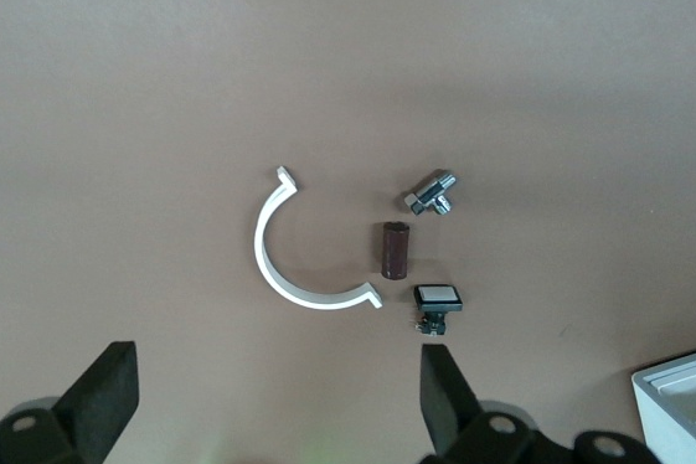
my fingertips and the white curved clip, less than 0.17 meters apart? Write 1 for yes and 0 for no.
0

